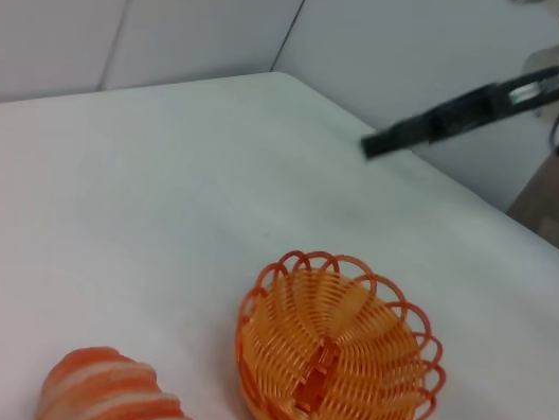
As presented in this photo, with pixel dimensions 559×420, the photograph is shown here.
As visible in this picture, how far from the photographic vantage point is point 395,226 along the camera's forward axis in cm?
66.1

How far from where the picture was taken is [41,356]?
33.3cm

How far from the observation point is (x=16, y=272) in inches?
14.68

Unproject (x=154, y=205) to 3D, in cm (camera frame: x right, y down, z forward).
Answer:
(-9.6, -0.4, 49.4)

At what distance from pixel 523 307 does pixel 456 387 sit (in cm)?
19.9

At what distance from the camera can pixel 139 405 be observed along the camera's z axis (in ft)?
0.910

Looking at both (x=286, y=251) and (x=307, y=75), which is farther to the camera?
(x=307, y=75)

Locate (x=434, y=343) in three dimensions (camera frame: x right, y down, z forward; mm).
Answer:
(120, 103, 504)

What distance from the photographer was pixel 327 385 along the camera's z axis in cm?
39.8

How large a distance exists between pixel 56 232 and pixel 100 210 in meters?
0.047

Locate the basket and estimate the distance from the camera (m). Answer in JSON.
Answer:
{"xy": [374, 337], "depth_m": 0.429}

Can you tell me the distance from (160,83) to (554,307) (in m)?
0.476

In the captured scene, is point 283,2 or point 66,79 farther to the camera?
point 283,2

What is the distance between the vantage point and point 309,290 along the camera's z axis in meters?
0.435

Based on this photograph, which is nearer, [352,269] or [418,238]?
[352,269]

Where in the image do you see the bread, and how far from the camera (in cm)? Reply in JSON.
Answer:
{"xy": [113, 409], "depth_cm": 27.0}

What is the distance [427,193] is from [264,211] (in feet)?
0.953

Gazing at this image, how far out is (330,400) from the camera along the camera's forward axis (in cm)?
39.0

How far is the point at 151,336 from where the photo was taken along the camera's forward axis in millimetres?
379
